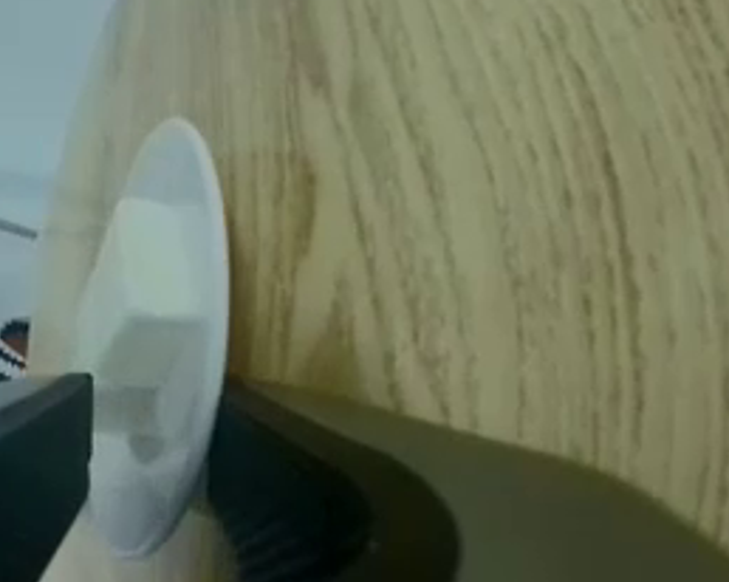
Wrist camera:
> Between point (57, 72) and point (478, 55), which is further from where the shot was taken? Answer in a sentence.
My answer is point (57, 72).
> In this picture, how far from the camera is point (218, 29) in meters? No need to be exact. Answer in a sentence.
It's about 0.16m away.
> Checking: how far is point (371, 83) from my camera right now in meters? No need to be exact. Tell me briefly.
About 0.11m from the camera.
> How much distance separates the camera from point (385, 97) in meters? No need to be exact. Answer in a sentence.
I'd estimate 0.11m.
